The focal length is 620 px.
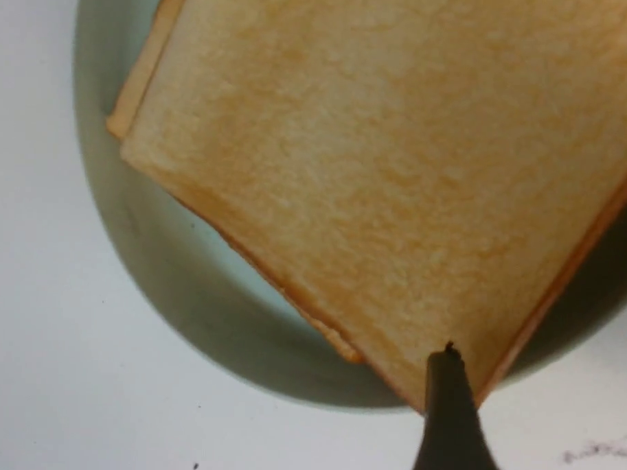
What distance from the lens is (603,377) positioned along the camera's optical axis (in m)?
0.14

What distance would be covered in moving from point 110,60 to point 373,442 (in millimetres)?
145

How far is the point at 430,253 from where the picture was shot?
0.12 metres

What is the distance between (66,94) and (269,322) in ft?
0.42

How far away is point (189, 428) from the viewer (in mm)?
215

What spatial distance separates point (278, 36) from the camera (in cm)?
14.4

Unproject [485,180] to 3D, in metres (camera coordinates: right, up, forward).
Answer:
(0.033, 0.010, 0.117)

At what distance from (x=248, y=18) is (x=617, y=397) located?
0.12 m

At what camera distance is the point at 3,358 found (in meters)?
0.27

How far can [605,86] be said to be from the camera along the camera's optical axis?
106mm

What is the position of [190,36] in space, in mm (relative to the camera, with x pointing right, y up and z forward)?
(-31, 50, 158)

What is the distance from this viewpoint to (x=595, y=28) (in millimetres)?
106

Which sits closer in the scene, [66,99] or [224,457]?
[224,457]

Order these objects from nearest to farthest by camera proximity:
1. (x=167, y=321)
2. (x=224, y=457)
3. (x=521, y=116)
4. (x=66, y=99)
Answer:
(x=521, y=116) < (x=167, y=321) < (x=224, y=457) < (x=66, y=99)

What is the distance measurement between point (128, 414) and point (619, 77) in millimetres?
197

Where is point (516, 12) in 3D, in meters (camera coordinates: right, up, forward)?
(0.037, 0.040, 0.114)

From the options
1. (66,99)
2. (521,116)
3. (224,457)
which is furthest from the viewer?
(66,99)

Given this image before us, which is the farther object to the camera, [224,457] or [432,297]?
[224,457]

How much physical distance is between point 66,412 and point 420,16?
20.8cm

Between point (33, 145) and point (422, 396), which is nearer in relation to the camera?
point (422, 396)

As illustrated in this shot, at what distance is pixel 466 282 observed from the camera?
120mm

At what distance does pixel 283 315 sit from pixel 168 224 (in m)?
0.05

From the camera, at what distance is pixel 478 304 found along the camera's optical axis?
11.9 cm
